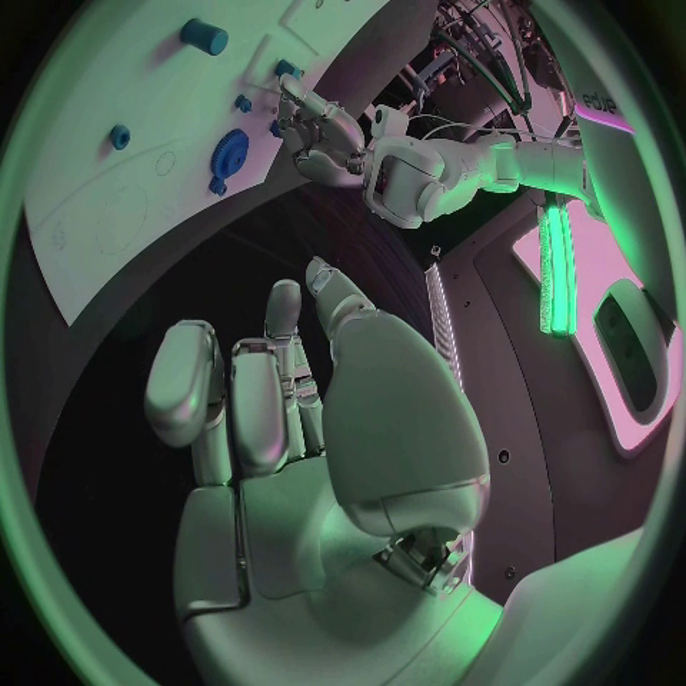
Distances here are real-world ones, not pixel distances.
The direct distance between the point at (197, 186) and the point at (495, 287) works out to 8.1 ft.
Relative to the camera, the point at (187, 195) sits at a depth of 0.6 ft.
Out of the point at (475, 257) and the point at (495, 287), closest to the camera is the point at (495, 287).
Relative to the camera, the point at (502, 270) sits at a depth of 5.6 ft.
Measured point to point, the point at (475, 257) and the point at (502, 270) are 1.7 ft apart.
The nearer to the camera, of the point at (197, 186) and the point at (500, 240), is the point at (197, 186).
From where the picture was taken, the point at (216, 210) is about 0.9 ft away.
